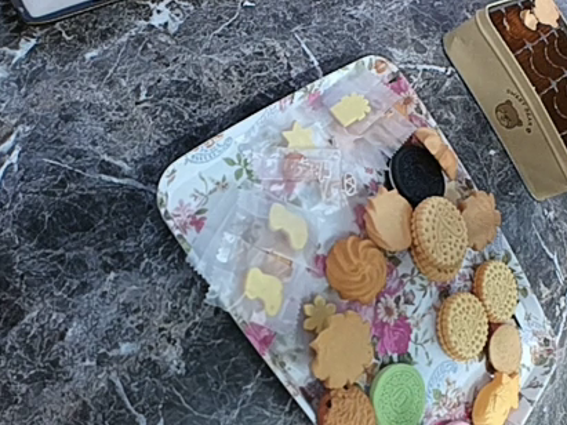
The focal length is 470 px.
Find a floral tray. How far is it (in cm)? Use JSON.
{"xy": [202, 178], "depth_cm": 25.3}
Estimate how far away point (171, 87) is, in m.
0.26
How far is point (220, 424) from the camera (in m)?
0.24
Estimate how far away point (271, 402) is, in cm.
25.7
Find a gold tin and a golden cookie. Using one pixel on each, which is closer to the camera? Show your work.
Gold tin: at (533, 82), depth ≈ 35.6 cm
Golden cookie: at (356, 261), depth ≈ 27.4 cm
Comparison: 27.4 < 35.6
Answer: golden cookie
